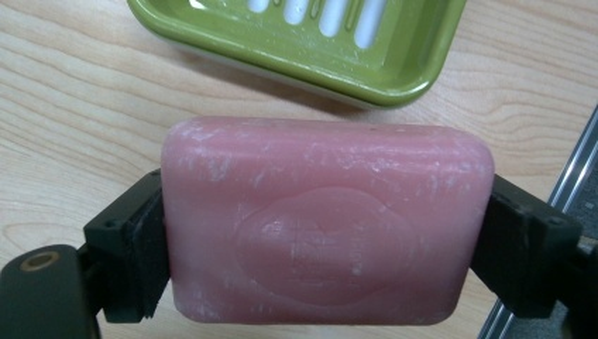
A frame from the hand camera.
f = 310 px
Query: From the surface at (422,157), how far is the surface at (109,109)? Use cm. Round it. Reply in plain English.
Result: Straight-line distance, the surface at (422,157) to the surface at (109,109): 15 centimeters.
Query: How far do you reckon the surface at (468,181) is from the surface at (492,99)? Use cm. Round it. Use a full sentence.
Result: The surface at (468,181) and the surface at (492,99) are 12 centimeters apart.
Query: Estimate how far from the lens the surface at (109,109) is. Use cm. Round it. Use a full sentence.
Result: In this image, the depth of the surface at (109,109) is roughly 15 centimeters.
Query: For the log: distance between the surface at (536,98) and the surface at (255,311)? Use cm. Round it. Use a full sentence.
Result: distance from the surface at (536,98) to the surface at (255,311) is roughly 18 centimeters
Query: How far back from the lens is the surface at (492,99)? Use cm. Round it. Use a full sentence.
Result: Along the camera's viewing axis, the surface at (492,99) is 16 centimeters out.
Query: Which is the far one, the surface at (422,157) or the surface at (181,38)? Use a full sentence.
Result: Ranking the surface at (422,157) and the surface at (181,38) by depth, the farther comes out as the surface at (181,38).
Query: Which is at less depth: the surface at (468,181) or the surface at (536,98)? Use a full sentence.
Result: In this photo, of the surface at (468,181) and the surface at (536,98), the one closer to the camera is the surface at (468,181).
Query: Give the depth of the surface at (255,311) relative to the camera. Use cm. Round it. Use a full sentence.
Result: As far as I can tell, the surface at (255,311) is 8 centimeters from the camera.
